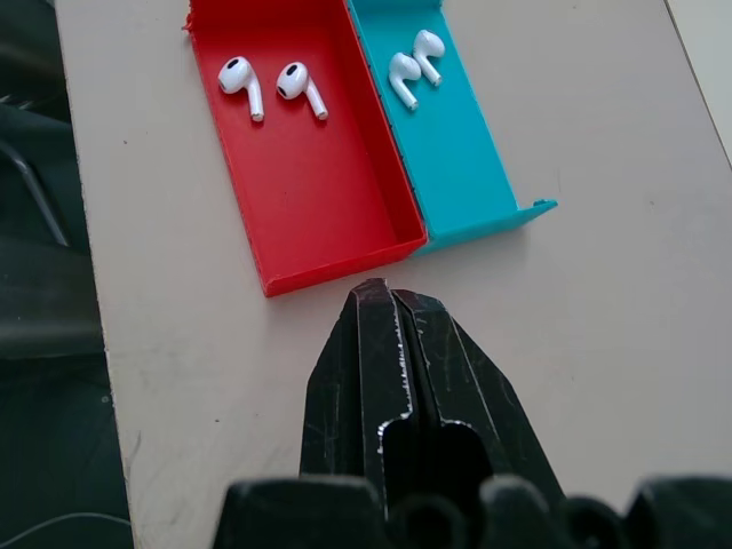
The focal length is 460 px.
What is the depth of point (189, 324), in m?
0.20
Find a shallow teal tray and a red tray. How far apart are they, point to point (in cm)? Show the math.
Shallow teal tray: pixel (463, 191), depth ≈ 24.3 cm
Red tray: pixel (328, 208), depth ≈ 22.2 cm
Offset across the image ≈ 7.2 cm
Depth offset = 24.3 − 22.2 = 2.1 cm
Distance = √(offset across the image² + depth offset²) = √(7.2² + 2.1²) = 7.5 cm
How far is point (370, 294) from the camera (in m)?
0.08
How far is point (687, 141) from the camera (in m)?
0.29
